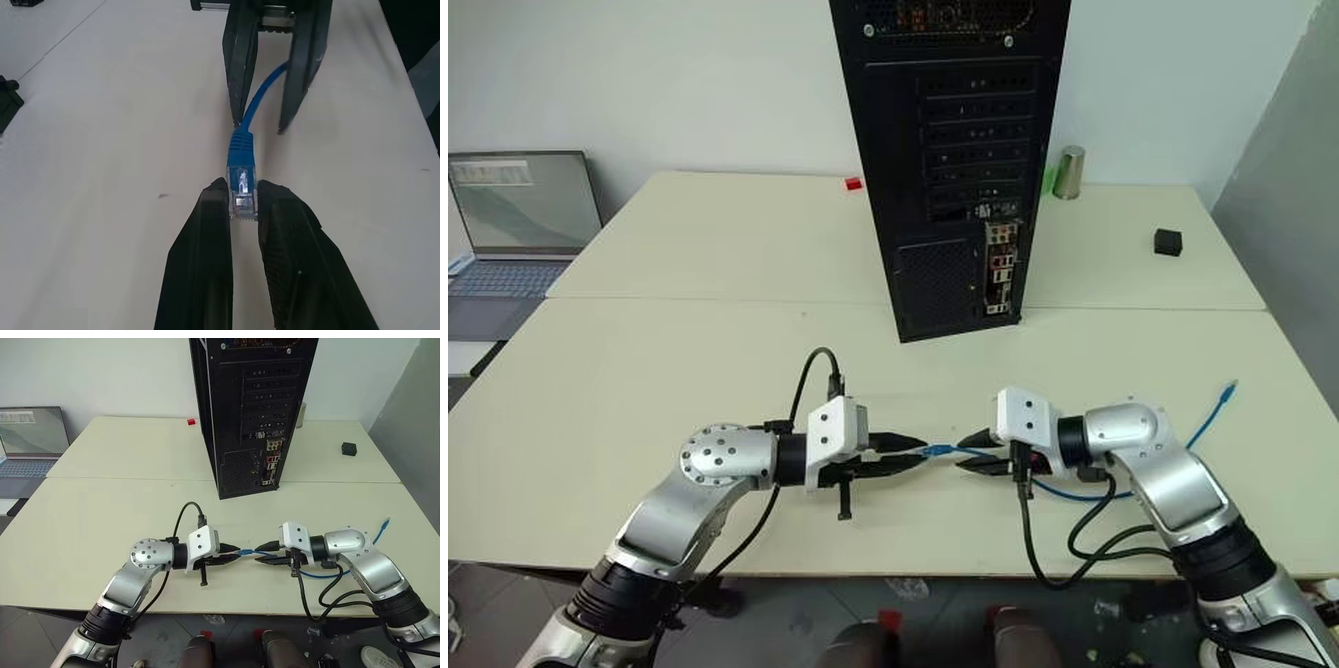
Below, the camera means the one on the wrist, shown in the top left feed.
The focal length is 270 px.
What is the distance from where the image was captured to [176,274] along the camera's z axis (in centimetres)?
6.2

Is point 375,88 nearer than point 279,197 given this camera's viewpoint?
No

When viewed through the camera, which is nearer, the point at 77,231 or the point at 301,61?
the point at 301,61

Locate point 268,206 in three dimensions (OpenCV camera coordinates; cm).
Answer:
(1.5, 1.2, 8.1)

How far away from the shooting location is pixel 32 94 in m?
0.281

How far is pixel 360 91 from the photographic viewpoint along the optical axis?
0.208 meters

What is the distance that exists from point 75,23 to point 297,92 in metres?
0.388

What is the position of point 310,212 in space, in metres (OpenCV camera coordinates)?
(0.026, 0.013, 0.077)

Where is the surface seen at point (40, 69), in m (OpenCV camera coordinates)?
(-0.208, -0.112, 0.310)

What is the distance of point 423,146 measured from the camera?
0.171 m

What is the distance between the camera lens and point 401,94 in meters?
0.202

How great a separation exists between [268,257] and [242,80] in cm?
7.7

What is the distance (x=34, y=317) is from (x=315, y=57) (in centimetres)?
18.8

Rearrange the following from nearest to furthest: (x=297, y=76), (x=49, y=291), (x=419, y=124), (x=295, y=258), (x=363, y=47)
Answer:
(x=295, y=258) < (x=297, y=76) < (x=49, y=291) < (x=419, y=124) < (x=363, y=47)

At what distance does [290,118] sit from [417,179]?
10.1cm

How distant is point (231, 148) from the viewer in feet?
0.346

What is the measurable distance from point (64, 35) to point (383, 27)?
37.8cm

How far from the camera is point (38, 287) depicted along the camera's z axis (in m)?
0.149

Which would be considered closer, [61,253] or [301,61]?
[301,61]

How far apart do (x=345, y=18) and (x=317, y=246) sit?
288 mm

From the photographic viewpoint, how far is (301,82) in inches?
4.52

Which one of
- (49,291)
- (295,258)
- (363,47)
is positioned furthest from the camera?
(363,47)

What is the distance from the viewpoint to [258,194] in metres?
0.090
